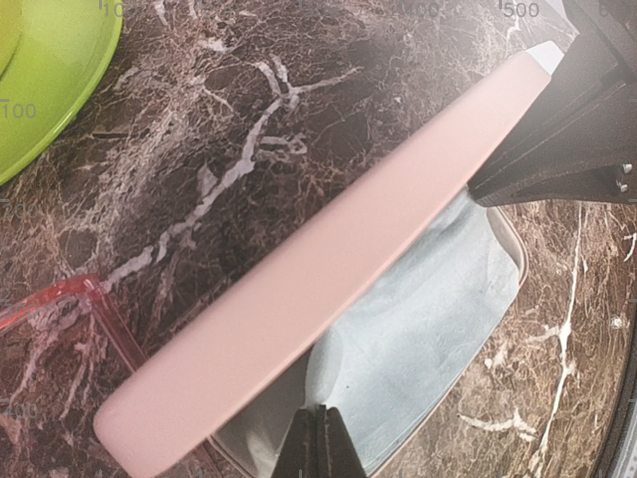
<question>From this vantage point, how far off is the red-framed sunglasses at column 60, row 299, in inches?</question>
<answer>Around 4.2 inches.</answer>
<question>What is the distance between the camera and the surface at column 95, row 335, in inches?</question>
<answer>Around 4.3 inches.</answer>
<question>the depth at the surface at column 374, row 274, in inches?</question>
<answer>Around 2.4 inches.</answer>
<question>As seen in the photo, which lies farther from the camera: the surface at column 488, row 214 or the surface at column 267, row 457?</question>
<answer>The surface at column 488, row 214.</answer>
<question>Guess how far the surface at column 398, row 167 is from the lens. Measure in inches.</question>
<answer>Around 2.6 inches.</answer>
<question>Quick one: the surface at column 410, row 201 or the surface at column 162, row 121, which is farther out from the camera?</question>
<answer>The surface at column 162, row 121.</answer>
